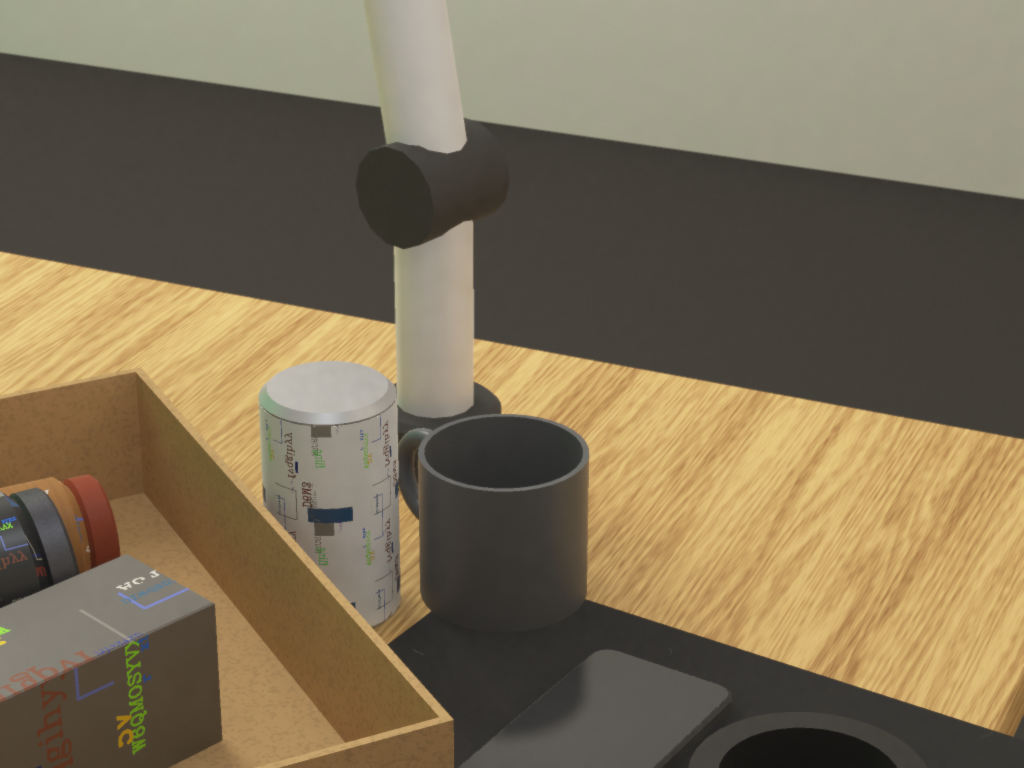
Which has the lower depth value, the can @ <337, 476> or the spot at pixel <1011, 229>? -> the can @ <337, 476>
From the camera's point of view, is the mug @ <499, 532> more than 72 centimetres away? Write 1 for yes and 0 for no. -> 1
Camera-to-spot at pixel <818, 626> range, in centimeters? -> 125 centimetres
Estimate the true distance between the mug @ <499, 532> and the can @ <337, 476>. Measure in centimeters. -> 8 centimetres
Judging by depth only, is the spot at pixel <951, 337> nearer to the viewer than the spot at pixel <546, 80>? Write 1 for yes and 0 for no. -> 1
